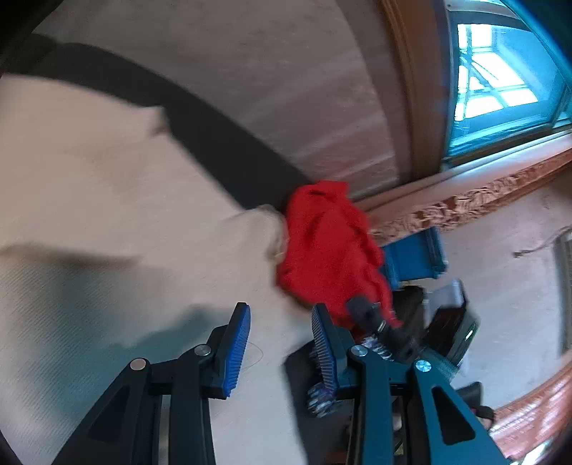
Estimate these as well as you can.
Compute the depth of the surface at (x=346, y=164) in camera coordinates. 0.509 m
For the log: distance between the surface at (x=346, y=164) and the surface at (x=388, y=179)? 0.198 m
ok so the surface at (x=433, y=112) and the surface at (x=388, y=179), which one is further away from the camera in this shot the surface at (x=388, y=179)
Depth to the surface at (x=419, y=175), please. 0.611 m
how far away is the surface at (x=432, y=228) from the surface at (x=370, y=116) 0.634 m
